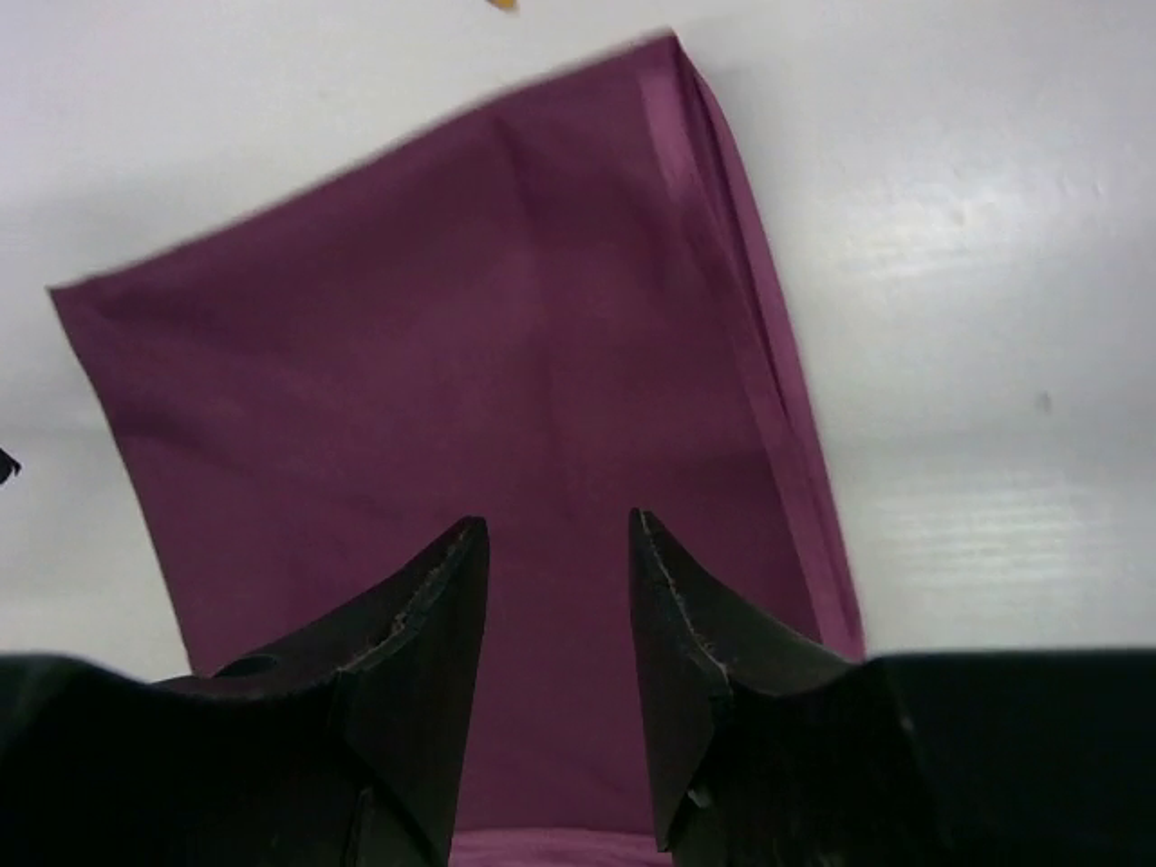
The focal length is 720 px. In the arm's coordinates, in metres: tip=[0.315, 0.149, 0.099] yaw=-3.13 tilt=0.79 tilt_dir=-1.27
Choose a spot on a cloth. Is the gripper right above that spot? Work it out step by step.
Cloth: pixel (519, 324)
Going straight down, the gripper lands at: (635, 470)
Offset right in the picture ≈ -0.035 m
Offset up in the picture ≈ 0.045 m
Picture right, in the arm's axes = (cos(yaw), sin(yaw)) = (cos(-3.13), sin(-3.13)) = (-1.000, -0.012)
Picture up, in the arm's axes = (-sin(yaw), cos(yaw)) = (0.012, -1.000)
Move = offset right · picture right + offset up · picture up = -0.035 · (-1.000, -0.012) + 0.045 · (0.012, -1.000) = (0.036, -0.045) m
Goal = tip + move = (0.315, 0.149) + (0.036, -0.045) = (0.351, 0.104) m
Length of the move = √(0.036² + (-0.045)²) = 0.058 m
Lined up (within 0.02 m)? 0.058 ≥ 0.02, so no
